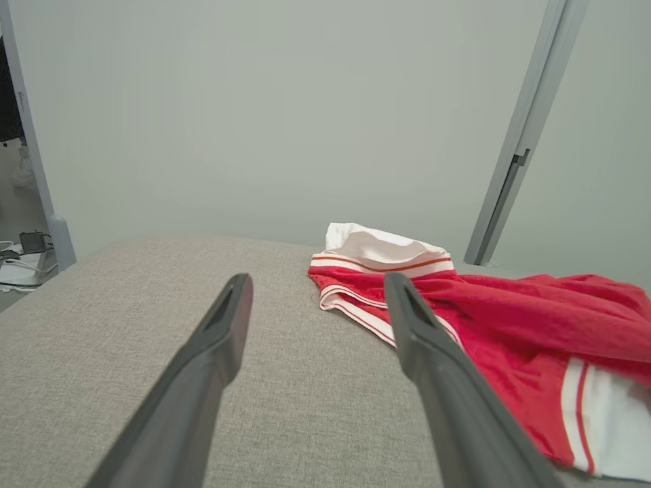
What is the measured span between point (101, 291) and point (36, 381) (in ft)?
0.394

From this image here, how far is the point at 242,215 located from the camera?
74.5 cm

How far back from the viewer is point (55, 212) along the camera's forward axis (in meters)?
0.754

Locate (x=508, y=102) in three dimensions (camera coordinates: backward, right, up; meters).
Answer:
(-0.628, 0.350, 0.269)

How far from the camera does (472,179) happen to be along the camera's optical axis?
697mm

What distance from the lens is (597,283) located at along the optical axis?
13.32 inches

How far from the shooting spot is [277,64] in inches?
23.90

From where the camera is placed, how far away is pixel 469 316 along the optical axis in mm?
311

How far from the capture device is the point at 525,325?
0.282 metres

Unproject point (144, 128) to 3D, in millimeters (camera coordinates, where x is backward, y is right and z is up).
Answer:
(-659, -363, 231)

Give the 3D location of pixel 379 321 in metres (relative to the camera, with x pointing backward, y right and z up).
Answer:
(-0.314, 0.050, -0.073)

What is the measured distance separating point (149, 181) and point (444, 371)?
77.1 cm

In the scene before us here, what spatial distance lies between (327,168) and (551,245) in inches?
21.27

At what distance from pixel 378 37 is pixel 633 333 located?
0.571 meters

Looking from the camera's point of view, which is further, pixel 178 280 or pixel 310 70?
pixel 310 70

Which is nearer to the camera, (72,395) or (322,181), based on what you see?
(72,395)

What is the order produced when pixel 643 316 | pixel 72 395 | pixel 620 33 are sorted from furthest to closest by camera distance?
pixel 620 33 > pixel 643 316 > pixel 72 395

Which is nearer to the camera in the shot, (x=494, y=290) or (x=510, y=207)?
(x=494, y=290)

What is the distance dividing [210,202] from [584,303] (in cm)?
66.5

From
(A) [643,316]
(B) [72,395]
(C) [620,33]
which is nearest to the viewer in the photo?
(B) [72,395]

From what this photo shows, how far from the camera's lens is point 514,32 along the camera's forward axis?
1.891 ft

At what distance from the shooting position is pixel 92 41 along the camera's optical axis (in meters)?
0.582

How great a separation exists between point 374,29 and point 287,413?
0.618 metres
